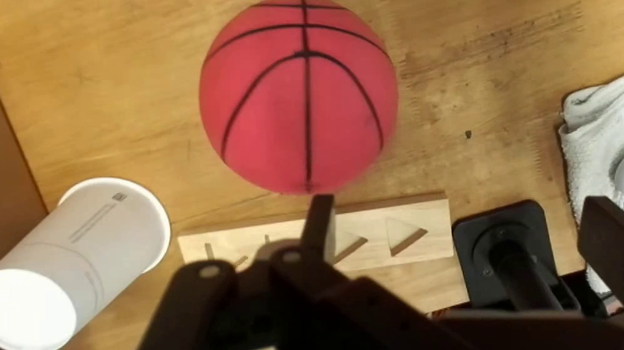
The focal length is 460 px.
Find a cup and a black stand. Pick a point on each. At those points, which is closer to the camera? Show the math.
Cup: at (83, 251), depth: about 28.6 cm
Black stand: at (515, 258), depth: about 35.9 cm
Depths: 28.6 < 35.9
Answer: cup
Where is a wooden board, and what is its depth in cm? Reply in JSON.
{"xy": [377, 240], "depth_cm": 36.7}
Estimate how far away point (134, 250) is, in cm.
32.7
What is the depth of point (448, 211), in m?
0.36
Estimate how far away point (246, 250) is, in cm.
36.3
